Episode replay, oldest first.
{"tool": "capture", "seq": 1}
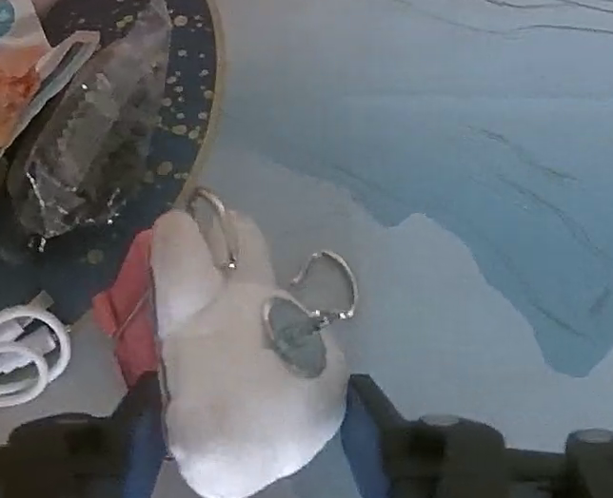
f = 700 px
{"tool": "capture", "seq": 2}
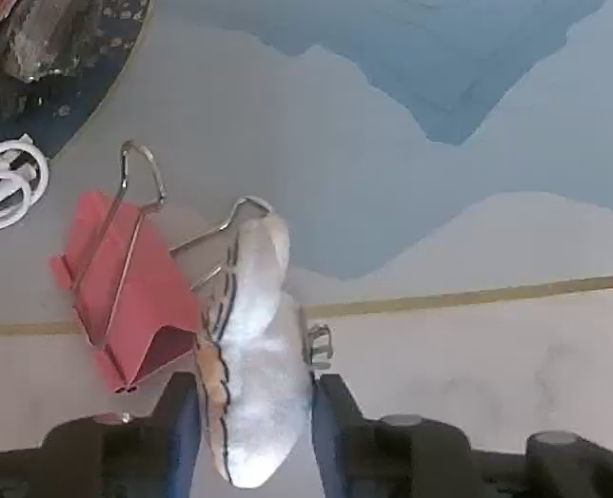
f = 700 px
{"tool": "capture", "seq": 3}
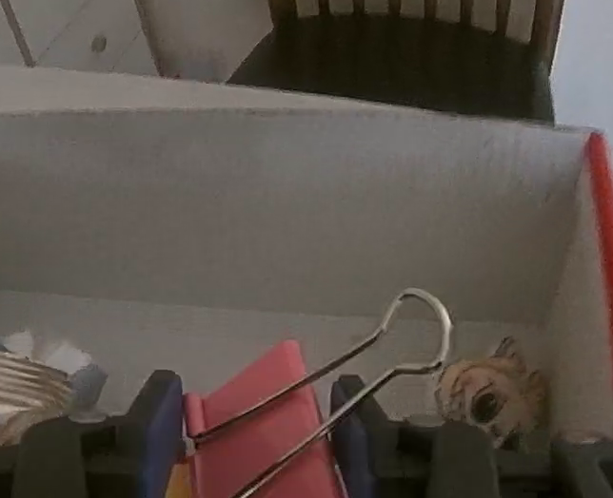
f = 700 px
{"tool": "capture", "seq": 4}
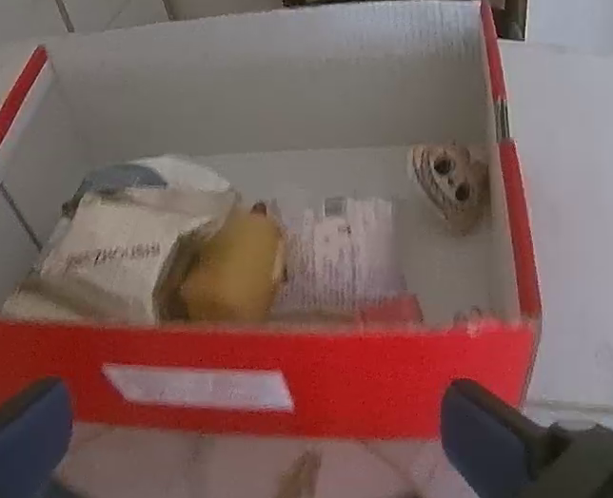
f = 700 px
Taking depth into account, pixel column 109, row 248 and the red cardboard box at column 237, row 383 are 92 mm apart.
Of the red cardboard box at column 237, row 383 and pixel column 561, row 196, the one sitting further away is pixel column 561, row 196.
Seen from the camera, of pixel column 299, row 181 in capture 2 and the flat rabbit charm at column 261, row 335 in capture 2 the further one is pixel column 299, row 181 in capture 2.
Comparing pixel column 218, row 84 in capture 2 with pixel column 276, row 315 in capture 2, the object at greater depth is pixel column 218, row 84 in capture 2.
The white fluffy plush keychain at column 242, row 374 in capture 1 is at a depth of 126 mm.
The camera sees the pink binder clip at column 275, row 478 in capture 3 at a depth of 124 mm.
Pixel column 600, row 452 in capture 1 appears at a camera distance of 85 mm.
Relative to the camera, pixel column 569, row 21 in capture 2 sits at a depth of 239 mm.
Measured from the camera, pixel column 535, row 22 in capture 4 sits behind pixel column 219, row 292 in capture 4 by 826 mm.
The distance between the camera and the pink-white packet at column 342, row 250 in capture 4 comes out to 354 mm.
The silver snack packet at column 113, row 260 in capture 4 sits 324 mm from the camera.
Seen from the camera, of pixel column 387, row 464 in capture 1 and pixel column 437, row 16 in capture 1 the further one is pixel column 437, row 16 in capture 1.
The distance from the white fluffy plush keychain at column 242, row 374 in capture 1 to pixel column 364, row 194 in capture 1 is 93 mm.
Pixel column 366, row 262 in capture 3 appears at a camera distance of 268 mm.
